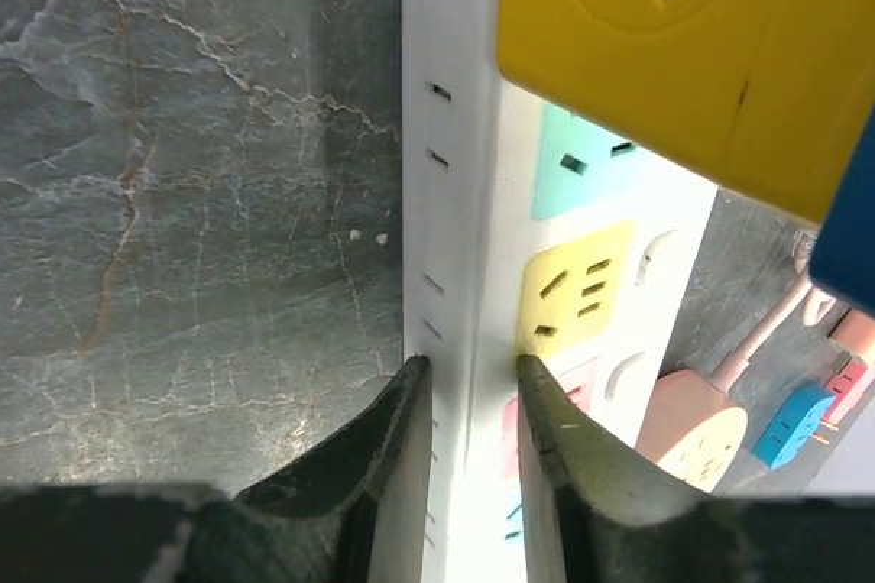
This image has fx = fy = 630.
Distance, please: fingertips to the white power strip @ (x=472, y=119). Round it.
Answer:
Around 6 centimeters.
